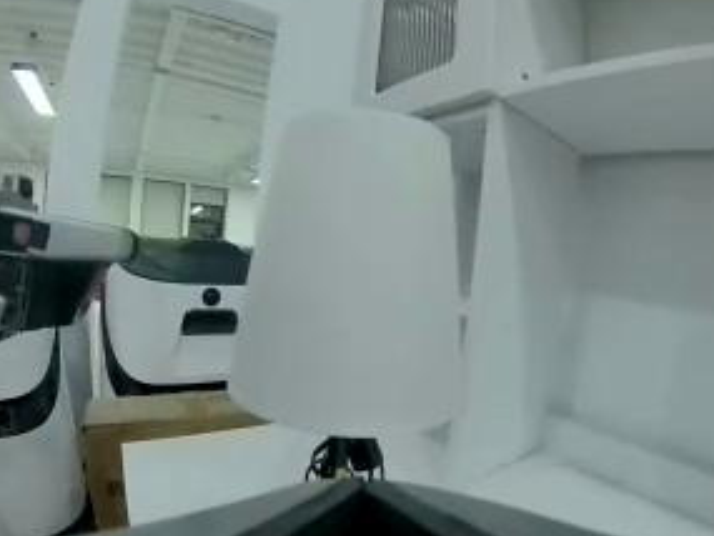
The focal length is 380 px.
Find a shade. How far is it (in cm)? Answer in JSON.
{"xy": [346, 266], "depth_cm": 19.2}
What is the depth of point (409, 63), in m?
0.51
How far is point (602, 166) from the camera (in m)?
0.53
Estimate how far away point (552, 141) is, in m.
0.49
